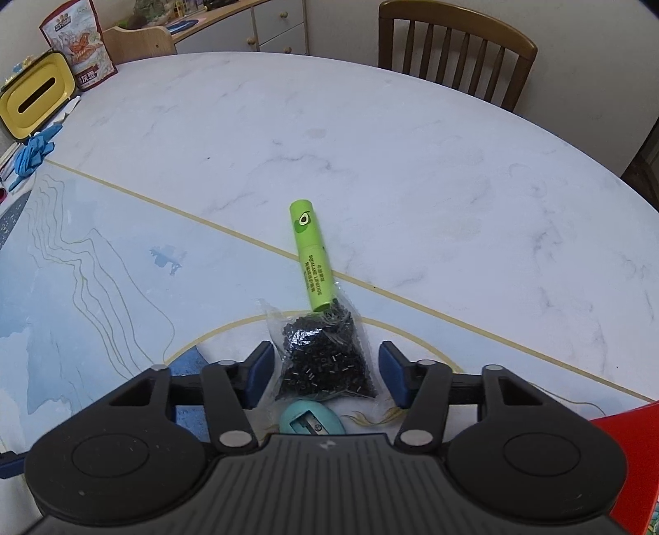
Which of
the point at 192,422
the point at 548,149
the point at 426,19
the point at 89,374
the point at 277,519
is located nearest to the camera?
the point at 277,519

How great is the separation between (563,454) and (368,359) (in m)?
0.14

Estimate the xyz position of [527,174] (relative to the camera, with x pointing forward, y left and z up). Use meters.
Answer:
(0.246, -0.198, 0.099)

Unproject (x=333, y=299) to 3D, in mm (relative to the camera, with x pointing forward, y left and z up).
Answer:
(176, -3, -14)

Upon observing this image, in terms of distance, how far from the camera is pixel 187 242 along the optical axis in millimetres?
217

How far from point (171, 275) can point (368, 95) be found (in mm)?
279

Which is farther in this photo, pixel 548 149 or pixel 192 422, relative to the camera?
pixel 548 149

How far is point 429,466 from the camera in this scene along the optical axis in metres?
0.05

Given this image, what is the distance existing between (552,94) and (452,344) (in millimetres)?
1033

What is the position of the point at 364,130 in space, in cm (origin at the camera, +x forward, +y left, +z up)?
(27.3, -3.6, 13.9)

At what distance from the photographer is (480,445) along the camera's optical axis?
5.0 cm

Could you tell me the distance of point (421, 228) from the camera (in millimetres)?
216

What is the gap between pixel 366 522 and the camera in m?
0.04

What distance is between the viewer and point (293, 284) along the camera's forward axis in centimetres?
19.8

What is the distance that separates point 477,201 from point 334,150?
0.13 metres

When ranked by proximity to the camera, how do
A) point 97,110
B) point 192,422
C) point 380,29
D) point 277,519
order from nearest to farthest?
point 277,519 < point 192,422 < point 97,110 < point 380,29

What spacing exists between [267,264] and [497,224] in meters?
0.18

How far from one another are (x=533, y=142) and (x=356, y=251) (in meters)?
0.26

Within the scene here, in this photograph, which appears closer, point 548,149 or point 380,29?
point 548,149

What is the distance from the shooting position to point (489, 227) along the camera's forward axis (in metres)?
0.22

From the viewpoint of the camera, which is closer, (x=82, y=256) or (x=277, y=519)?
(x=277, y=519)

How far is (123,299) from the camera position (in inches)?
7.69

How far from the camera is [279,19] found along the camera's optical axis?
69.3 cm
